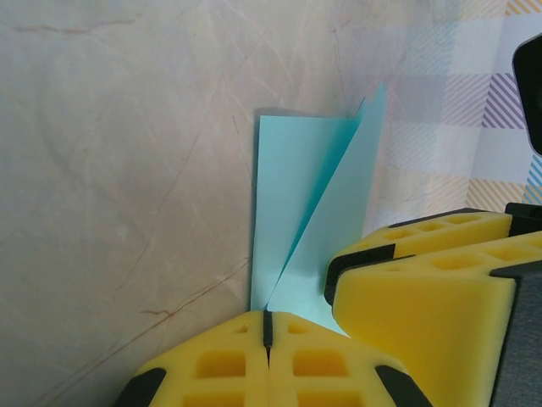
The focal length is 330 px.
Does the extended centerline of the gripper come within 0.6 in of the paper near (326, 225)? no
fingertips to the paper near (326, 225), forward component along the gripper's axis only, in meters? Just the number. 0.029
